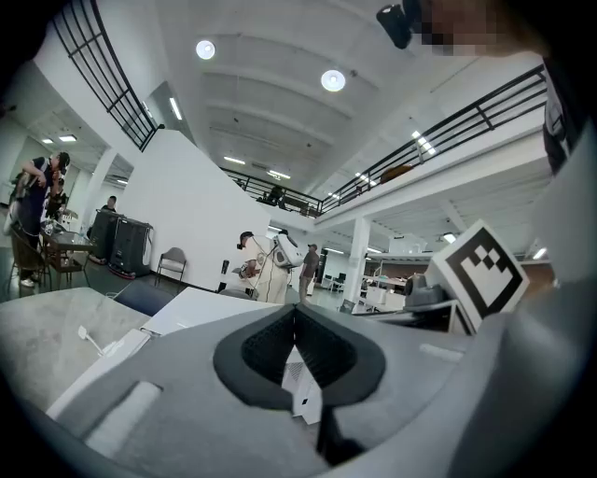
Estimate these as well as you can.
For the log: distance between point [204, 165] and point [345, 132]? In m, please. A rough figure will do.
4.3
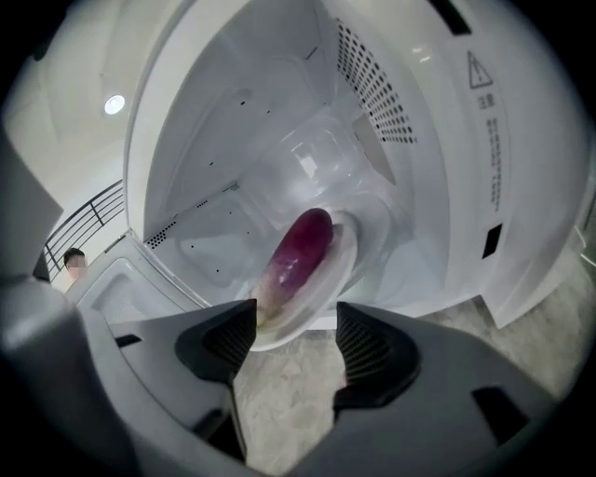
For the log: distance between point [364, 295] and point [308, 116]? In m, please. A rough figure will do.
0.3
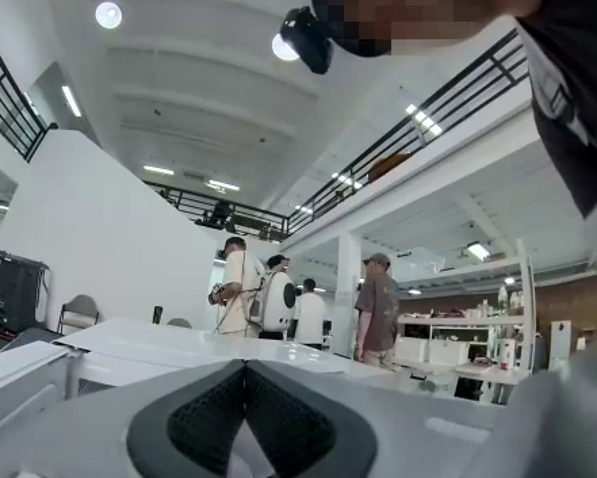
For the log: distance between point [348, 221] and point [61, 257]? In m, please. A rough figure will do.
4.3
